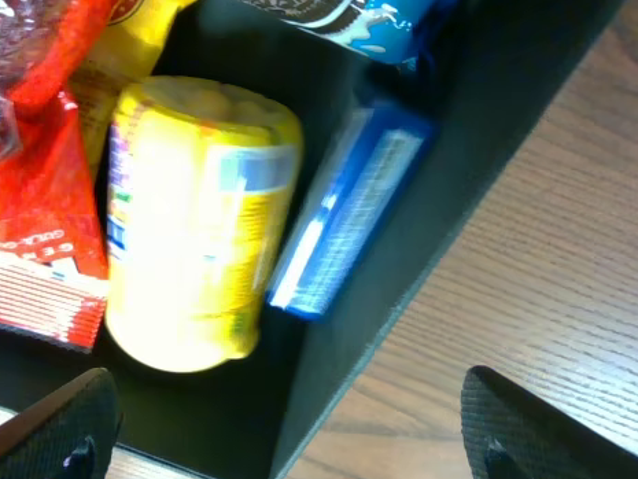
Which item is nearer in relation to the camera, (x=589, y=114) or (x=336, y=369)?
(x=336, y=369)

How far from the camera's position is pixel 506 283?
0.198 m

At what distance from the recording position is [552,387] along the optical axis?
226 mm

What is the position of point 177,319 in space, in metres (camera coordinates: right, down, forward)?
(-0.045, 0.025, 0.139)

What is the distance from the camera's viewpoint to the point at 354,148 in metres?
0.124

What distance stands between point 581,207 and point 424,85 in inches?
3.54

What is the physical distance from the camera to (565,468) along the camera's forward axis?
6.4 centimetres

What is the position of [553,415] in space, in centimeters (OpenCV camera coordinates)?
(3.7, 2.8, 7.3)

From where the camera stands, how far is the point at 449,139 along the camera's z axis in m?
0.116

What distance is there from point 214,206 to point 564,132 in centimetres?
12.8

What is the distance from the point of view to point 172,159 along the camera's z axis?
0.115 metres

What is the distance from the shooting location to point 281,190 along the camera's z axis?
0.130 metres

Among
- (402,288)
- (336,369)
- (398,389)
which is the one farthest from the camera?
(398,389)

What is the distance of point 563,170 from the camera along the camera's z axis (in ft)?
0.566

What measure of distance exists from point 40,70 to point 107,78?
0.112 ft

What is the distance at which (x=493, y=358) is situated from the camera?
219 mm

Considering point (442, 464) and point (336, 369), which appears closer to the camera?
point (336, 369)

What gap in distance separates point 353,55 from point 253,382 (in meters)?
0.129

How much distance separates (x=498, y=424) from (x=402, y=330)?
13.1cm

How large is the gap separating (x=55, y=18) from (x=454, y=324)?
0.189 metres

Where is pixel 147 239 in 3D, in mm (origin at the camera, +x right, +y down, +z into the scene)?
(-50, 0, 126)

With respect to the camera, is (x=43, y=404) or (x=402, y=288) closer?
(x=43, y=404)

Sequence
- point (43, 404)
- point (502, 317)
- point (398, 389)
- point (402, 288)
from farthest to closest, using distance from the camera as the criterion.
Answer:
point (398, 389)
point (502, 317)
point (402, 288)
point (43, 404)
